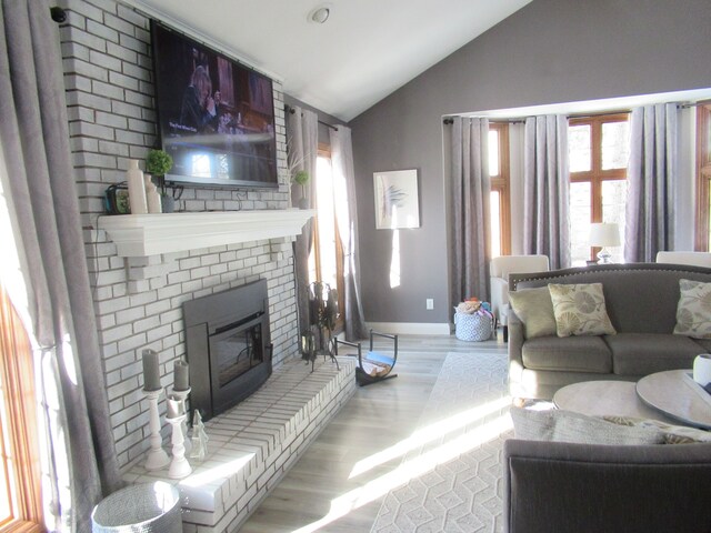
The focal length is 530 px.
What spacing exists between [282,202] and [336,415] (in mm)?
1585

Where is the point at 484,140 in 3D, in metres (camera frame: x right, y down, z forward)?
(1.40, -1.36, 5.71)

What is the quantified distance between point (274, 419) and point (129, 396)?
2.77ft

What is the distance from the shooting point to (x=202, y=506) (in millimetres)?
2199

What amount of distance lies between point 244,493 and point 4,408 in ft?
3.48

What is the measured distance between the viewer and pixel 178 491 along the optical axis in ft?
6.84

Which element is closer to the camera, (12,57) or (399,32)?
(12,57)

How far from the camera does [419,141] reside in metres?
5.55

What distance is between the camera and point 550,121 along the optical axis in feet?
18.4

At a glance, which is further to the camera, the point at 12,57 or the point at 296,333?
the point at 296,333

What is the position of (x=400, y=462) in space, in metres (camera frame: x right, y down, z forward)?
(0.25, 1.09, 2.92)

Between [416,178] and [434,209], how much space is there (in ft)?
1.26

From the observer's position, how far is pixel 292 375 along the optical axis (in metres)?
3.63

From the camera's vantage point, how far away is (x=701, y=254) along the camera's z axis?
15.4 ft

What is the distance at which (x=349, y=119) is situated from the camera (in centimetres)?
568

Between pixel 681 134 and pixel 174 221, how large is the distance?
521cm

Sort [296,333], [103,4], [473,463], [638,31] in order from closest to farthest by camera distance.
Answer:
[103,4]
[473,463]
[296,333]
[638,31]

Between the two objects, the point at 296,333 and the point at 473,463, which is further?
the point at 296,333

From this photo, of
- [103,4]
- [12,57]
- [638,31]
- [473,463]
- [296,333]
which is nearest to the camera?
[12,57]

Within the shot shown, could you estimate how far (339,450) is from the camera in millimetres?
3115

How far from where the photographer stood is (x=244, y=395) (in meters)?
3.19

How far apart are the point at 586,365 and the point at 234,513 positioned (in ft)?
7.82

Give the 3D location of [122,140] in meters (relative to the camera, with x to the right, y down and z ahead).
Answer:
(-1.05, -0.57, 2.37)
